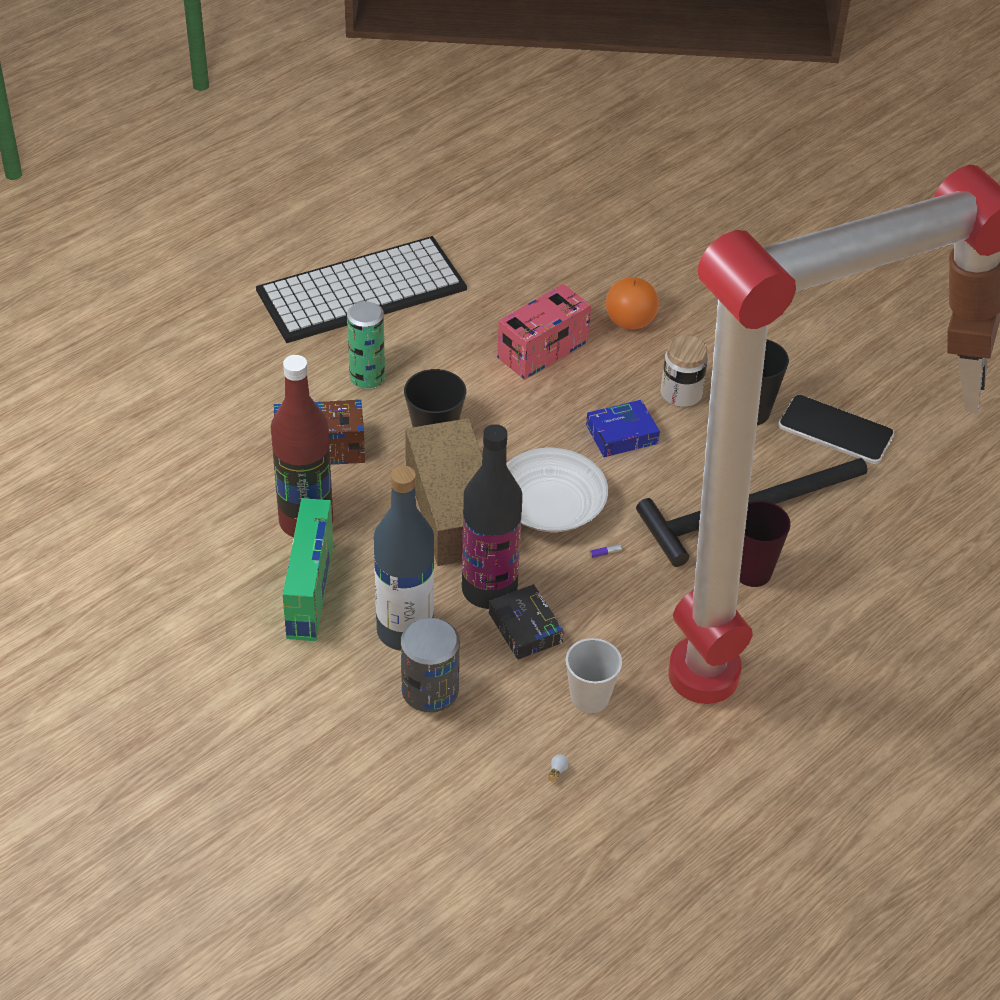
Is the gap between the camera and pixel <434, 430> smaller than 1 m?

No

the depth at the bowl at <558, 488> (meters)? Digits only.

2.73

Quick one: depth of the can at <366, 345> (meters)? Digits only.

2.79

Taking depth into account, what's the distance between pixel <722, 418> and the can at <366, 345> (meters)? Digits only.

0.82

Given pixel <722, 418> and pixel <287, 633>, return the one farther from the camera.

pixel <287, 633>

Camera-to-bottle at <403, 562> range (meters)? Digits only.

2.40

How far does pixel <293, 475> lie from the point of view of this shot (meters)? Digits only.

2.56

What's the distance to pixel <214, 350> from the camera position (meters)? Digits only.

2.91

